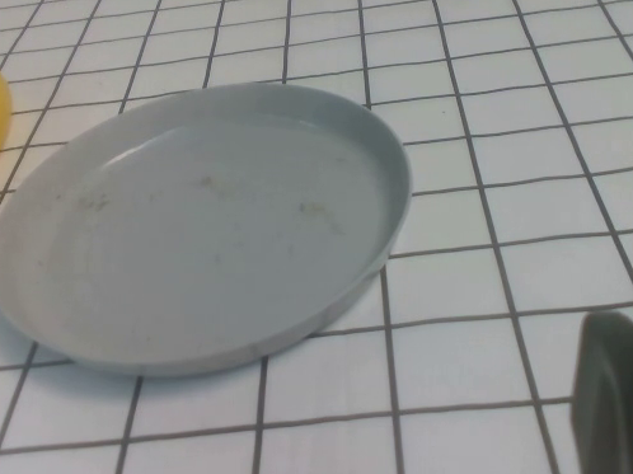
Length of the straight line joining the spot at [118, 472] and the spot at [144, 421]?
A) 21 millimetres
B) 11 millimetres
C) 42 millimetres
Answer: A
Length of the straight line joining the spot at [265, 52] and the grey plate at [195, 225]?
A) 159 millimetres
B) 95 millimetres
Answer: A
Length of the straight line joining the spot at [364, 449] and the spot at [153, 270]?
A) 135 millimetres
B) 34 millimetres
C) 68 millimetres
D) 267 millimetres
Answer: A
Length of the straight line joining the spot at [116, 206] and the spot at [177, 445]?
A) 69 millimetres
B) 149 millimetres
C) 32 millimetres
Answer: B
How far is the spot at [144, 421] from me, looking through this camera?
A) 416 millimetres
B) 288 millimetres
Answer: B
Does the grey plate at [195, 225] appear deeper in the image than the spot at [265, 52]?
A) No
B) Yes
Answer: A
